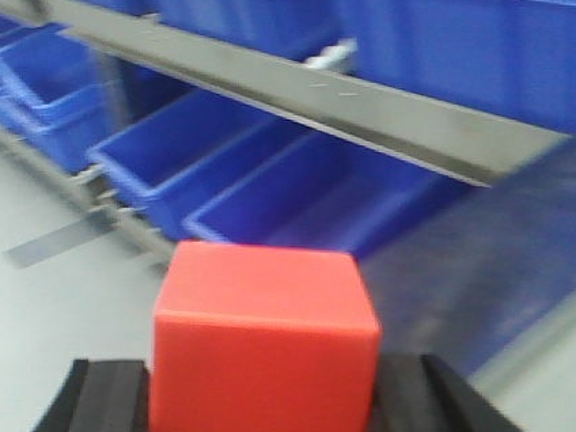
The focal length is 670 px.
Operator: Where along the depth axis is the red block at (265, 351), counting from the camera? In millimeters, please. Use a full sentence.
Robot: The depth at the red block at (265, 351) is 104 mm.
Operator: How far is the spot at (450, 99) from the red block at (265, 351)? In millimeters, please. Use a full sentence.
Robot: Taking depth into account, the spot at (450, 99) and the red block at (265, 351) are 743 mm apart.
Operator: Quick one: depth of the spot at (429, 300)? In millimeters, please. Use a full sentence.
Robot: The camera's distance to the spot at (429, 300) comes out to 497 mm.
